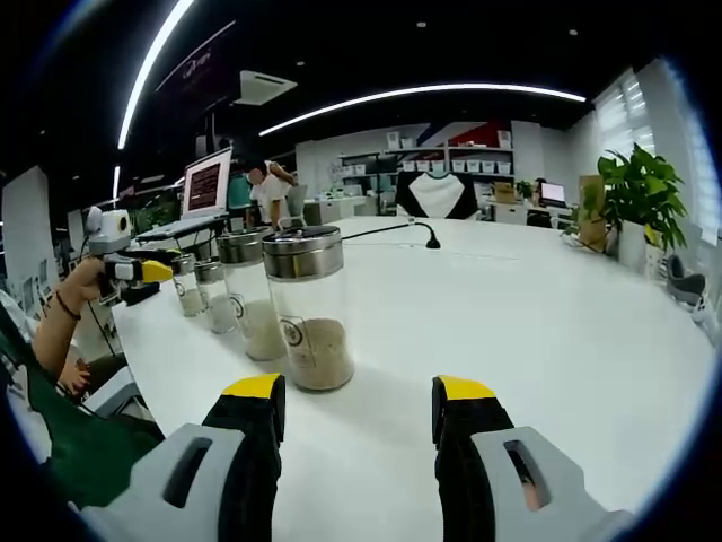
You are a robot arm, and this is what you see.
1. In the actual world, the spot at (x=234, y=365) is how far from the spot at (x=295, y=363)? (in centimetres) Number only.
9
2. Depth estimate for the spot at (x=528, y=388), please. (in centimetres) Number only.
14
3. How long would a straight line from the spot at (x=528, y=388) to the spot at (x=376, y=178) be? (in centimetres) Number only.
414
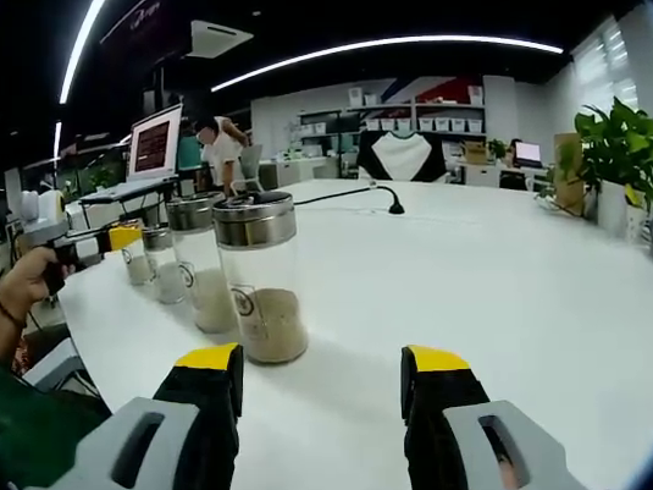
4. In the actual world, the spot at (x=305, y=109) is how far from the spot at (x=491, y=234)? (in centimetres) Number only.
564
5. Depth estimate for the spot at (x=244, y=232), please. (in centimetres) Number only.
14
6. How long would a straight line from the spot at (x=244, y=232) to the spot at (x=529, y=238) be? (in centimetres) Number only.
49
